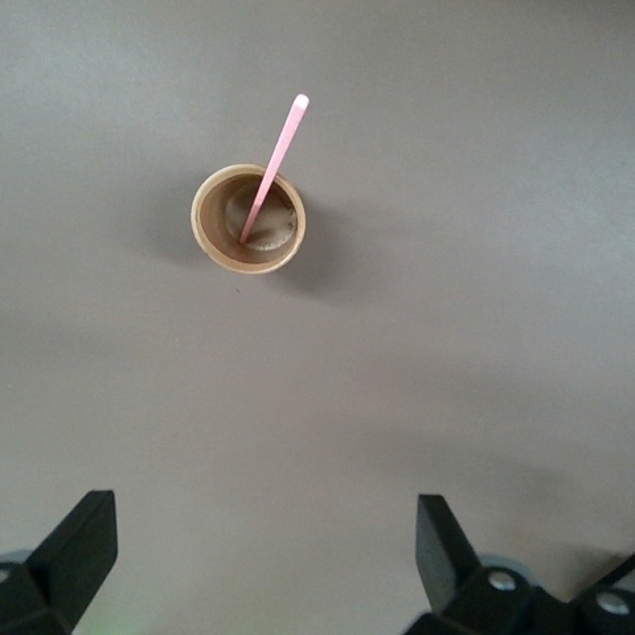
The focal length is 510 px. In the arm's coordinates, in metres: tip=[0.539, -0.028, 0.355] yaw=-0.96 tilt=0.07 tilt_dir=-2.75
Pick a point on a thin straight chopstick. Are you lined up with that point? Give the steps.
Thin straight chopstick: pixel (273, 167)
Going straight down, the gripper lands at: (296, 311)
Offset right in the picture ≈ -0.011 m
Offset up in the picture ≈ 0.126 m
Picture right, in the arm's axes = (cos(yaw), sin(yaw)) = (cos(-0.96), sin(-0.96)) = (0.574, -0.819)
Picture up, in the arm's axes = (-sin(yaw), cos(yaw)) = (0.819, 0.574)
Move = offset right × picture right + offset up × picture up = -0.011 × (0.574, -0.819) + 0.126 × (0.819, 0.574) = (0.097, 0.081) m
Target = tip + move = (0.539, -0.028) + (0.097, 0.081) = (0.636, 0.053) m
Distance to move = √(0.097² + 0.081²) = 0.126 m
Lined up (within 0.02 m)? 0.126 ≥ 0.02, so no
